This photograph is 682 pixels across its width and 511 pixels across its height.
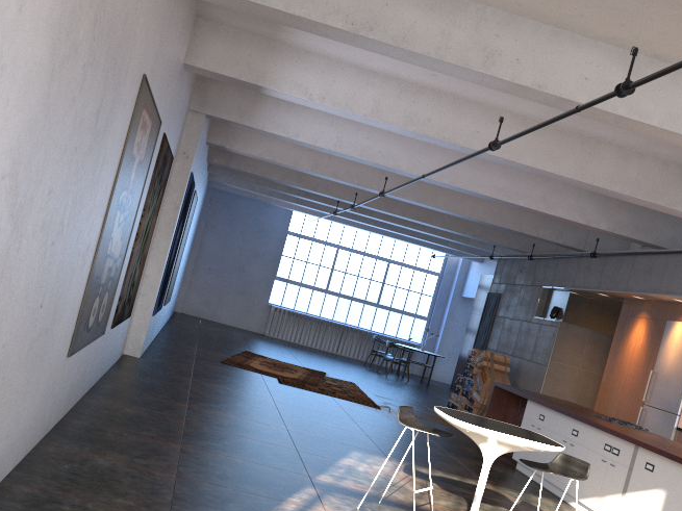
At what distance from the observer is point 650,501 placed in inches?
329

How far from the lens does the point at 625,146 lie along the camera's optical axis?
34.0 feet

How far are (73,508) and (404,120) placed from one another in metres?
6.22

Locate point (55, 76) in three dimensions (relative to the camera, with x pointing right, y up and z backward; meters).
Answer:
(-1.18, 0.74, -3.82)

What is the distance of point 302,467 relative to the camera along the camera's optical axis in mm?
7929

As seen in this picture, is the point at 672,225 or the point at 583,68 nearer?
the point at 583,68

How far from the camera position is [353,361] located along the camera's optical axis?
24.6 meters

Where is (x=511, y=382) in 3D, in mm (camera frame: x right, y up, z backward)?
(3202, -2387, -17295)

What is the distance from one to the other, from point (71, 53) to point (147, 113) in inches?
140

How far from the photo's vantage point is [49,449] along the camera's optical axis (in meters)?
6.15

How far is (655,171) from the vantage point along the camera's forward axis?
10.5m

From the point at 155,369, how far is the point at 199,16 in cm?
456

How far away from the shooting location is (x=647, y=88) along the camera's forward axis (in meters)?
7.38

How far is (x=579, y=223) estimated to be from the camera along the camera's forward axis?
13413mm

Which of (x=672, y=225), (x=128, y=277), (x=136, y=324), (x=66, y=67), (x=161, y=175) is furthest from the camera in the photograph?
(x=672, y=225)

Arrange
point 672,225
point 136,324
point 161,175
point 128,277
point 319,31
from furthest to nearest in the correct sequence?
point 672,225 > point 136,324 > point 161,175 > point 128,277 > point 319,31

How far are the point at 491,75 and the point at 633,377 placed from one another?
26.3 ft

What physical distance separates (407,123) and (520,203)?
147 inches

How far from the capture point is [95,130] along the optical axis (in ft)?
17.0

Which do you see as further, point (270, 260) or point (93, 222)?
point (270, 260)

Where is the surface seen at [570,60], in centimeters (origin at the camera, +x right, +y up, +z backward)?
(177, 151, -729)

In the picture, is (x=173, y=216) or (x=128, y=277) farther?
(x=173, y=216)

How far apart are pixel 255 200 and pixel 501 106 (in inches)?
639
